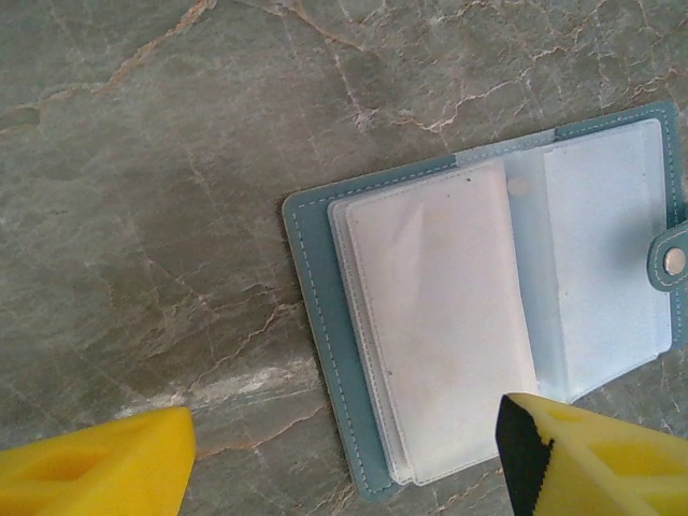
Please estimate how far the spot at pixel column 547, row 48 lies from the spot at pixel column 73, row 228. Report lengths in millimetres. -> 159
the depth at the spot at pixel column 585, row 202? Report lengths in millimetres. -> 150
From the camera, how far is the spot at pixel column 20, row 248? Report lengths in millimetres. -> 104
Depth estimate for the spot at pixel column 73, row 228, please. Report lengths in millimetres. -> 107
